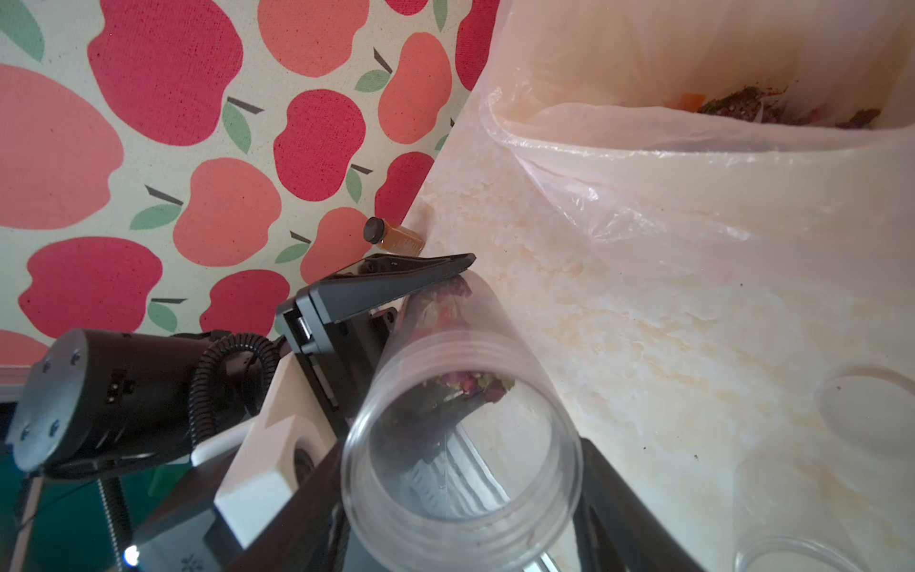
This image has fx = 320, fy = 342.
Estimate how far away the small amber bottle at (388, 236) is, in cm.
59.3
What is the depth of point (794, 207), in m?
0.12
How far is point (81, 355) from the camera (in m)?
0.13
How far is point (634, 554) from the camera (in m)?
0.06
